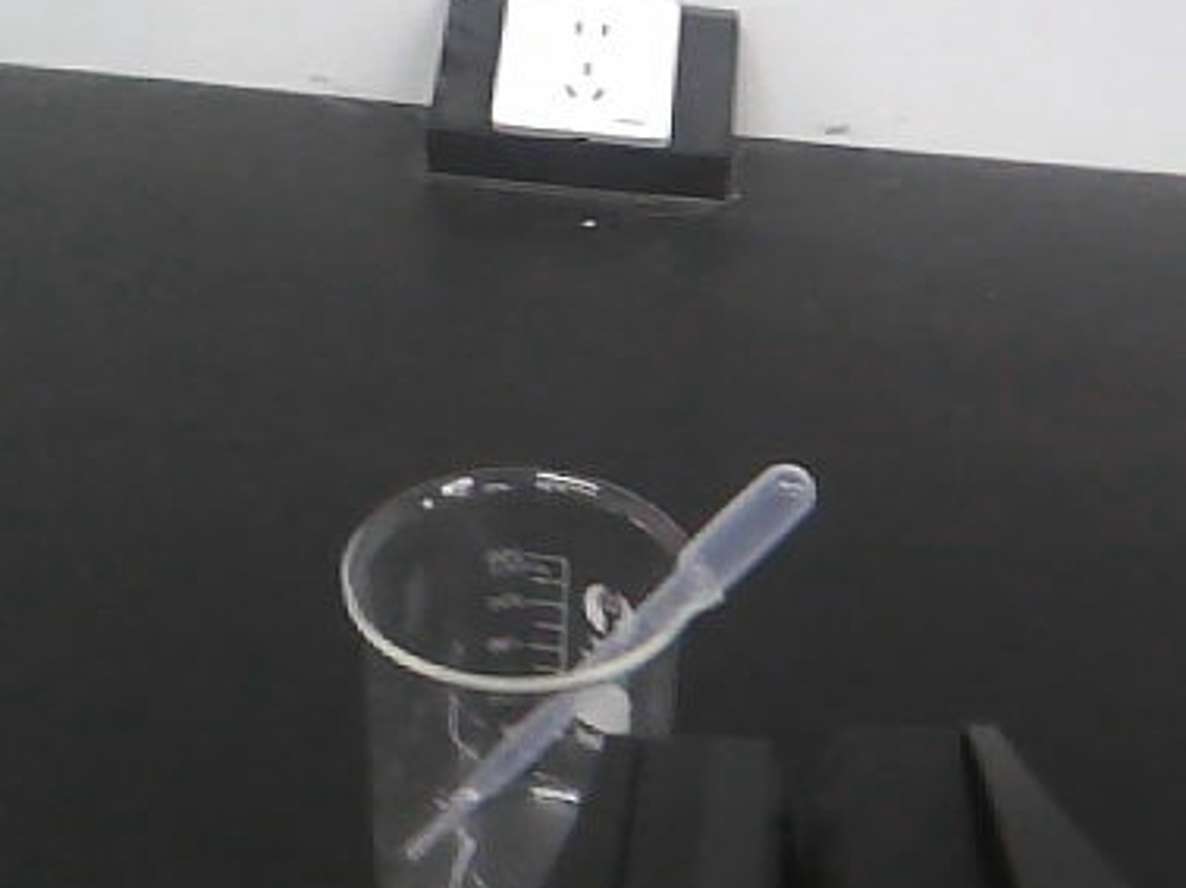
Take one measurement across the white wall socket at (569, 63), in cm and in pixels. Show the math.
Real size ≈ 8.8 cm
Edges: (499, 56), (677, 75)
Apparent size = √((677 - 499)² + (75 - 56)²) = 179 px
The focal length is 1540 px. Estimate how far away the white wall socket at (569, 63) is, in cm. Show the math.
Distance = focal length × real size / apparent size = 1540 × 8.8 / 179 = 75.7 cm
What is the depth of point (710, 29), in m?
0.793
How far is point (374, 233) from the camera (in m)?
0.699
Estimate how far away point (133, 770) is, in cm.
41.2
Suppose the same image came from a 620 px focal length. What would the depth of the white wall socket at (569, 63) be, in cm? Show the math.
Distance = focal length × real size / apparent size = 620 × 8.8 / 179 = 30.5 cm
